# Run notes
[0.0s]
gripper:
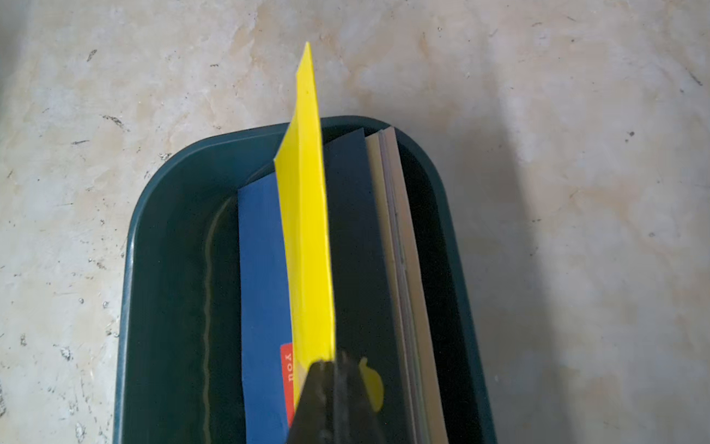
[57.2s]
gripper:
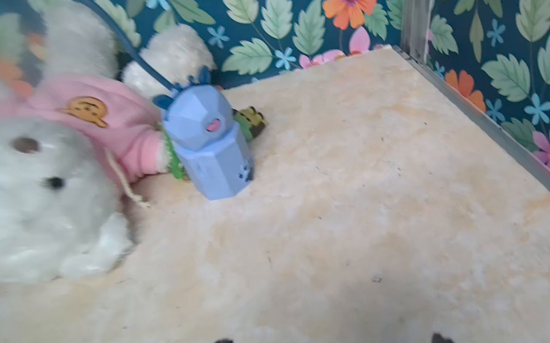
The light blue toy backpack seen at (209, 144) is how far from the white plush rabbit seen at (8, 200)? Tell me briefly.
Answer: Estimated: 14.2 cm.
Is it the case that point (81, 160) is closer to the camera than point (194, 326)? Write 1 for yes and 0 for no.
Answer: 0
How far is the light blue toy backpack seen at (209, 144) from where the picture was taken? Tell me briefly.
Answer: 28.8 cm.
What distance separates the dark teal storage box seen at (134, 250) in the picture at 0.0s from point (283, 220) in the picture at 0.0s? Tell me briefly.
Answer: ~7.2 cm
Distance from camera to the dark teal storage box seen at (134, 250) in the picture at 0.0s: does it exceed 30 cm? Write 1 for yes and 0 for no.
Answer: 0
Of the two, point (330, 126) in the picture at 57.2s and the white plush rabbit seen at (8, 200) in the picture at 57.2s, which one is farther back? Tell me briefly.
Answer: point (330, 126) in the picture at 57.2s
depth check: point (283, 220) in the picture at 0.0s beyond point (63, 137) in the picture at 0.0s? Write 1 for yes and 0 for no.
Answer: 0
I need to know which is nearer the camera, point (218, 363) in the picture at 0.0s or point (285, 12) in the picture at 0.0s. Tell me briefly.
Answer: Closer: point (218, 363) in the picture at 0.0s
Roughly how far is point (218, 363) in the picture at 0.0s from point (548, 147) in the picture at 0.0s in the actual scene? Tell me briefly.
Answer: ~24.8 cm
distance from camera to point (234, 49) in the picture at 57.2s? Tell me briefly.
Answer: About 48.2 cm from the camera.
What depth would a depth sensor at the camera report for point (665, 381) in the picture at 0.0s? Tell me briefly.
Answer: Approximately 23.1 cm.
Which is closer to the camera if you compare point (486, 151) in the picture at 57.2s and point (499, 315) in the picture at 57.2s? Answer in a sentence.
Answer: The nearer one is point (499, 315) in the picture at 57.2s.
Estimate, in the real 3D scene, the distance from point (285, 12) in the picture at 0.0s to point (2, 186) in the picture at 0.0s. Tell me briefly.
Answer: roughly 25.5 cm
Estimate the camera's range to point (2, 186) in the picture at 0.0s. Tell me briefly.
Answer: About 25.8 cm.
